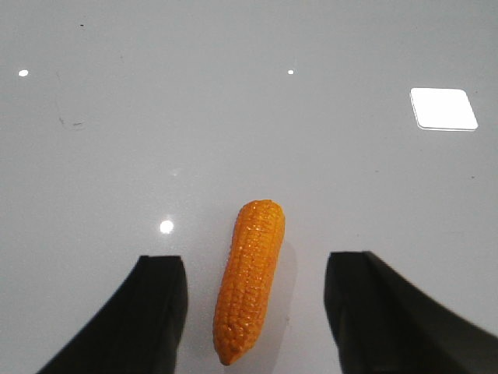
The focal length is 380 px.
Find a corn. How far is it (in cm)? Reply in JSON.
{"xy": [260, 225], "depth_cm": 32.2}
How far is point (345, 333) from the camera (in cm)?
9.3
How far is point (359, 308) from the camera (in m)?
0.091
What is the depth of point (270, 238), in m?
0.318
